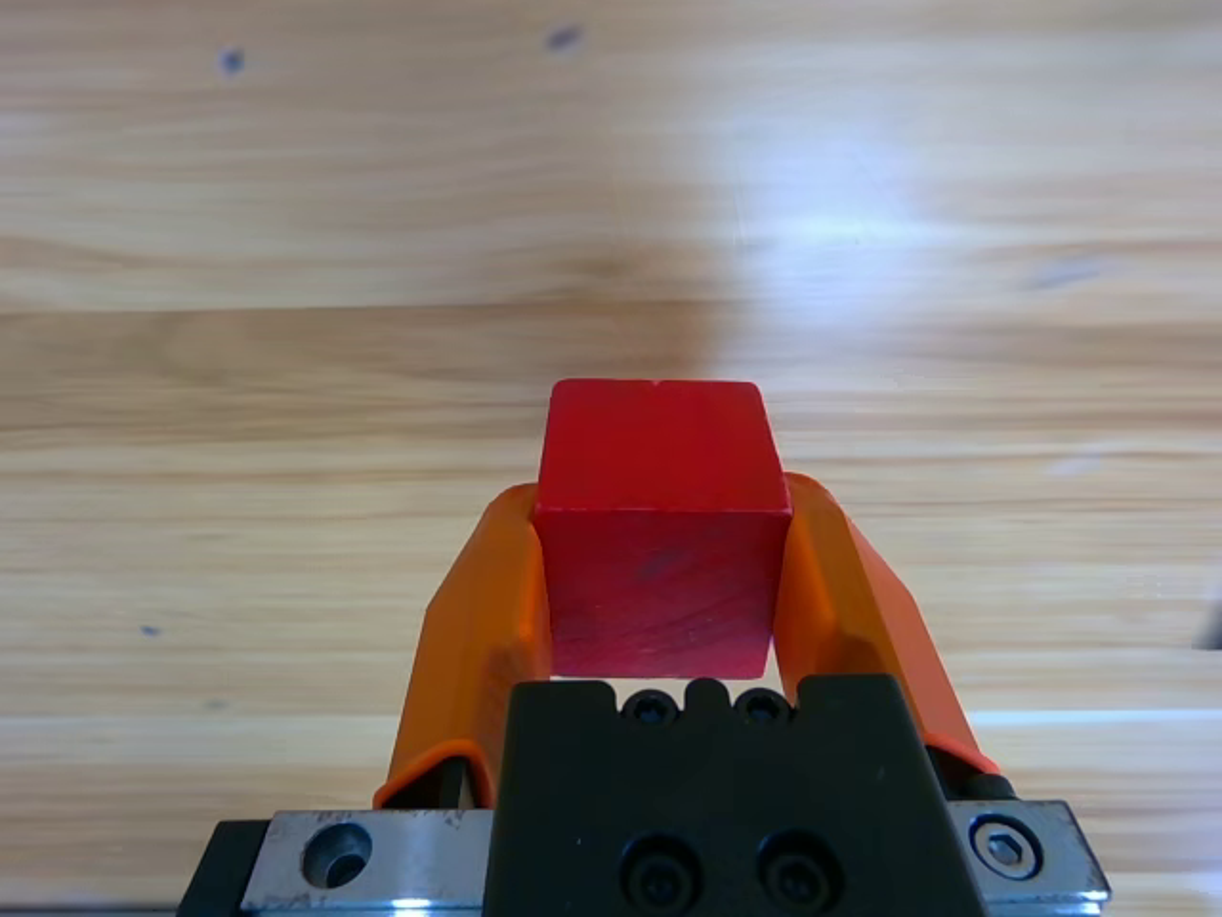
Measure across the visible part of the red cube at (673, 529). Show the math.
Physical span: about 4.0 cm
Edge pixels: (533, 527), (789, 531)
Span in the image = sqrt((789 - 533)^2 + (531 - 527)^2) = 256 px
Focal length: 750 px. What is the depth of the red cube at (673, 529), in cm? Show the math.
Depth = focal length * physical span / span in the image = 750 * 4.0 / 256 = 11.7 cm
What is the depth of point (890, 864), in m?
0.06
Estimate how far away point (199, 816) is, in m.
0.28
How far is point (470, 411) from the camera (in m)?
0.19
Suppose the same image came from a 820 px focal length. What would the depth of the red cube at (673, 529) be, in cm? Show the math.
Depth = focal length * physical span / span in the image = 820 * 4.0 / 256 = 12.8 cm
